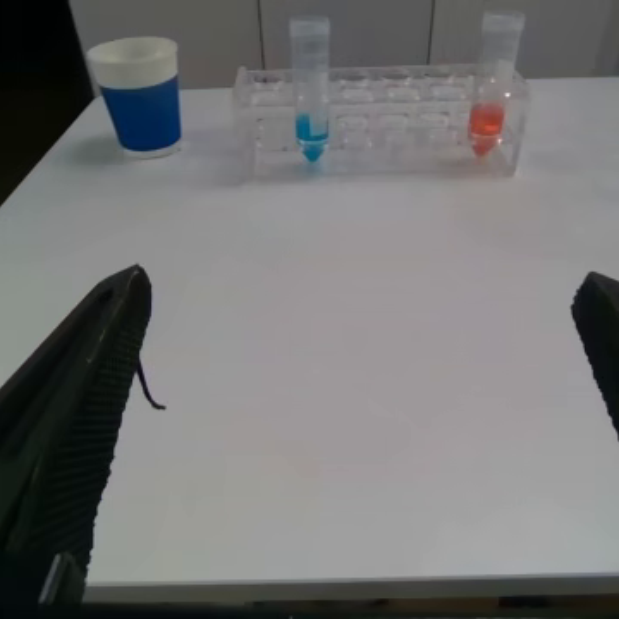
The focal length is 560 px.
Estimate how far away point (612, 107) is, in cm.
58.6
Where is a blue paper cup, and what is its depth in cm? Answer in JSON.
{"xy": [134, 62], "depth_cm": 46.0}
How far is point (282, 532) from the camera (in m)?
0.238
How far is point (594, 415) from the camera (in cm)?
28.0
